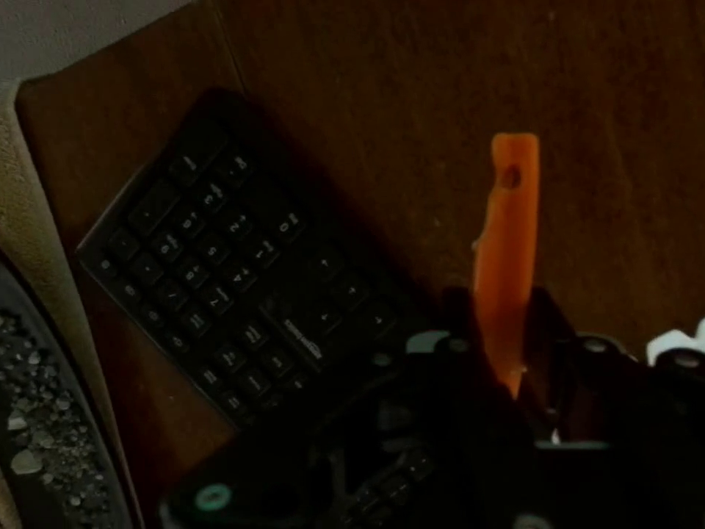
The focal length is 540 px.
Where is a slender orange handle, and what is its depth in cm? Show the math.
Location: (504, 270)
Opposite edges: (476, 260), (534, 266)
Size in pixels = √((534 − 476)² + (266 − 260)²) = 58 px
Physical size ≈ 1.7 cm
Distance from the camera = focal length × physical size ÷ size in pixels = 540 × 1.7 ÷ 58 = 15.8 cm
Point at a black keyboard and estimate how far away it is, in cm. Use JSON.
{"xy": [262, 292], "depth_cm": 28.1}
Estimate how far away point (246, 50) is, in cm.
26.8
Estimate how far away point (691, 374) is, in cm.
11.6
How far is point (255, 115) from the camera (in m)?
0.271
